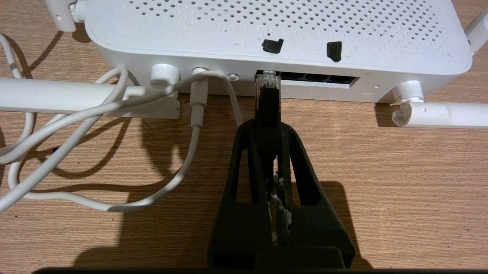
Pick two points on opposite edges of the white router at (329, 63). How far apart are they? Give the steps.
Real size: about 18.1 cm
Edge pixels: (107, 63), (471, 63)
Size in the image = 471 - 107 = 364 px
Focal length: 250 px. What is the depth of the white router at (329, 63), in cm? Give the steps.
Distance from the camera = focal length * real size / size in the image = 250 * 18.1 / 364 = 12.4 cm
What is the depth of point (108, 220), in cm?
11.4
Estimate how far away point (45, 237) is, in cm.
10.8
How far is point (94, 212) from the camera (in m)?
0.114
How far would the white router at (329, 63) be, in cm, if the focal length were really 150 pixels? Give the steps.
Distance from the camera = focal length * real size / size in the image = 150 * 18.1 / 364 = 7.5 cm
